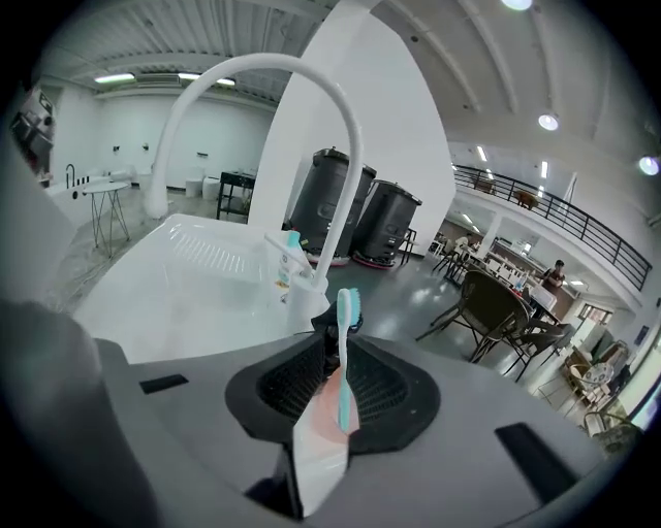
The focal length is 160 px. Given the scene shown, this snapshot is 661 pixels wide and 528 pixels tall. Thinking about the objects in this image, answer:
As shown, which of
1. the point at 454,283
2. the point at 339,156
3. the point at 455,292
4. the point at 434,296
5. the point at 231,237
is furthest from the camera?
the point at 454,283

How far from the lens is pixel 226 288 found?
0.376 metres

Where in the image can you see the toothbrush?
(344, 328)

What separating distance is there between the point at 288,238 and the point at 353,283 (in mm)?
1266

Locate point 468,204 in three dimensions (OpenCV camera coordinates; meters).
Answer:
(4.465, -1.787, 4.040)

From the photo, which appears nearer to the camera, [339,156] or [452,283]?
[339,156]

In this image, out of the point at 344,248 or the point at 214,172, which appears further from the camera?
the point at 214,172

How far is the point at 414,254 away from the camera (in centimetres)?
357.6

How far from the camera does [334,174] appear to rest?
121.9 cm

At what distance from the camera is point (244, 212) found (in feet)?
6.886

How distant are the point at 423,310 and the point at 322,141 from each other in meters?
2.068

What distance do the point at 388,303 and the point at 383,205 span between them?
108.4 centimetres

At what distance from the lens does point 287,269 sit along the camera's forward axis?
343 millimetres

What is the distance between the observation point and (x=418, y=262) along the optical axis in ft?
10.461

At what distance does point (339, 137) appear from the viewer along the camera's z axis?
4.644 ft

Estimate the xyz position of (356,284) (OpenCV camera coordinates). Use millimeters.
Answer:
(242, 249, 1524)

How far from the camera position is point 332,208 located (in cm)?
134.6

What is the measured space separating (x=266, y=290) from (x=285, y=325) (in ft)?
0.443

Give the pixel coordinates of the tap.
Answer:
[262, 62]
